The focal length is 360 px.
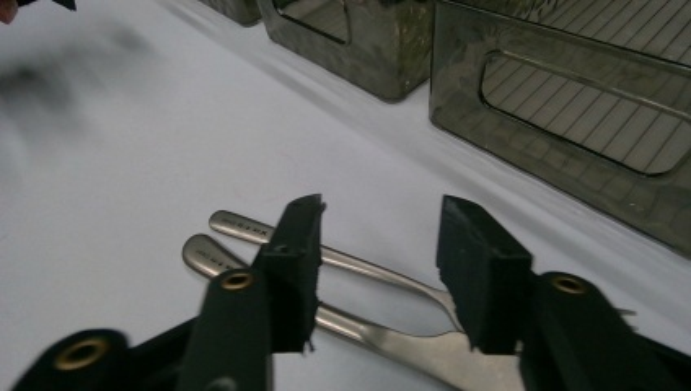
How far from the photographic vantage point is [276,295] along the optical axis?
0.235ft

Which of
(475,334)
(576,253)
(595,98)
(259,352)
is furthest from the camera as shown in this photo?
(595,98)

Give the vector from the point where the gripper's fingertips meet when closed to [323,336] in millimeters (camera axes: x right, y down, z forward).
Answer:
(-18, 54, 39)

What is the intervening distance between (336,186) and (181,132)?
127 millimetres

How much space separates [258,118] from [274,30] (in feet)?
0.299

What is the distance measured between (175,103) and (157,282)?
0.150 meters

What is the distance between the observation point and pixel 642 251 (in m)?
0.150

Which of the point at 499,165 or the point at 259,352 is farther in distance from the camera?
the point at 499,165

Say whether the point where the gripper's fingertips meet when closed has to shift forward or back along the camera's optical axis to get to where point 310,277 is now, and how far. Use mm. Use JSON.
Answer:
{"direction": "back", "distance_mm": 35}

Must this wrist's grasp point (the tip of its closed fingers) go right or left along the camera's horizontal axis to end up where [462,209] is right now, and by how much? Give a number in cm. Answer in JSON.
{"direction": "right", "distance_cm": 2.1}

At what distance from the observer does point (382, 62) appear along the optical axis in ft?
0.698

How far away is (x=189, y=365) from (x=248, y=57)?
0.286m

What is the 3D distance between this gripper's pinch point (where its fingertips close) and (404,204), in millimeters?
75

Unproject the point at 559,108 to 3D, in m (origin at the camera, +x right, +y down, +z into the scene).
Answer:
(0.128, -0.052, 0.210)

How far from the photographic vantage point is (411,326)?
148 mm

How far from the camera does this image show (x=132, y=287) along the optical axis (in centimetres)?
18.1

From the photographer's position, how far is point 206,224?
197 millimetres

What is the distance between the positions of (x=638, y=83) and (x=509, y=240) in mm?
95

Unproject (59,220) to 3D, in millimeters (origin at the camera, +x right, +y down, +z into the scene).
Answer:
(-177, 16, 217)

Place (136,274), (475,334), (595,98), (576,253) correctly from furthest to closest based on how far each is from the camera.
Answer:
1. (595,98)
2. (136,274)
3. (576,253)
4. (475,334)

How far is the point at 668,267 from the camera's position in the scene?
0.144 metres

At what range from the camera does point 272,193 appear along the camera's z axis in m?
0.203

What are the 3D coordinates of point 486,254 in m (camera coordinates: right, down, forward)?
(0.029, 0.012, 0.072)

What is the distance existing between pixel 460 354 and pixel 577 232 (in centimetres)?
7.9

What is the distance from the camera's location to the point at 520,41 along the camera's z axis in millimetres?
145

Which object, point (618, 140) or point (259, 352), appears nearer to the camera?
point (259, 352)
